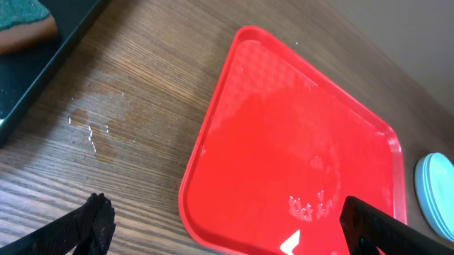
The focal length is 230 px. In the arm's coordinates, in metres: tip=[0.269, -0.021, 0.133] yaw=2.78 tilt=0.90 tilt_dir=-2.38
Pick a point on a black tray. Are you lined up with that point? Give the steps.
Black tray: pixel (29, 66)
Where the gripper would land, going straight down: (151, 206)
Gap right in the picture ≈ -0.115 m
Gap up in the picture ≈ 0.113 m
Picture right, in the arm's axes = (cos(yaw), sin(yaw)) = (cos(2.78), sin(2.78)) = (-0.935, 0.354)
Picture up, in the arm's axes = (-sin(yaw), cos(yaw)) = (-0.354, -0.935)
Move = gap right × picture right + gap up × picture up = -0.115 × (-0.935, 0.354) + 0.113 × (-0.354, -0.935) = (0.068, -0.146) m
Goal = tip + move = (0.269, -0.021) + (0.068, -0.146) = (0.337, -0.167) m
Length of the move = √(0.068² + (-0.146)²) = 0.161 m
Lined up (within 0.02 m)? 0.161 ≥ 0.02, so no
